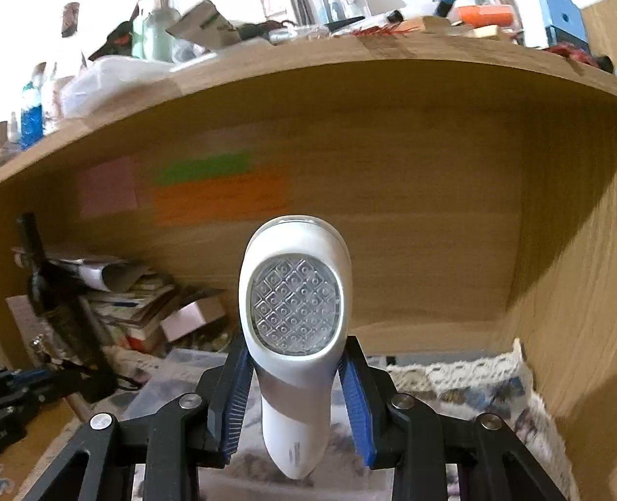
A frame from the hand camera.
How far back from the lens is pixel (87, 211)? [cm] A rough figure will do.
42

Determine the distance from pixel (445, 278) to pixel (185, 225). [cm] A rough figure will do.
37

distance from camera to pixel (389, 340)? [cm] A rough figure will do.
42

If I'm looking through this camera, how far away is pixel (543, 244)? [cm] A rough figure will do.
27

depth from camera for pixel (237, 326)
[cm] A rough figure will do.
44

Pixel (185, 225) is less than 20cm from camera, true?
No

